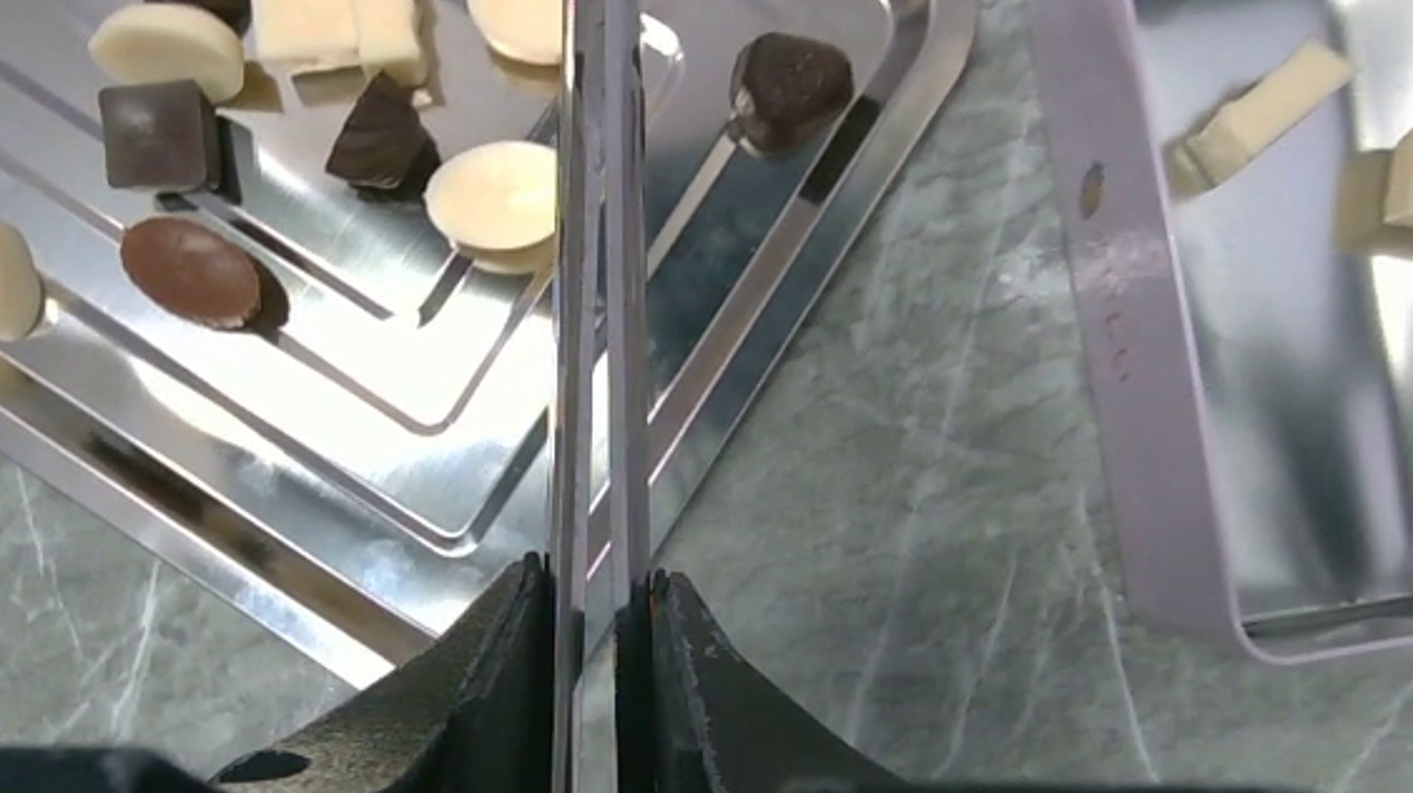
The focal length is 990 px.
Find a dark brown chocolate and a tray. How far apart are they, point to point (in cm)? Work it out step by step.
Dark brown chocolate: pixel (179, 264), depth ≈ 25.5 cm
Tray: pixel (335, 465), depth ≈ 27.2 cm
Difference in the image plane ≈ 6.3 cm
Depth difference = 27.2 − 25.5 = 1.7 cm
Total distance = √(difference in the image plane² + depth difference²) = √(6.3² + 1.7²) = 6.5 cm
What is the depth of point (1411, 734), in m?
0.27
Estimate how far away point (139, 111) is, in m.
0.25
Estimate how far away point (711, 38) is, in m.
0.27
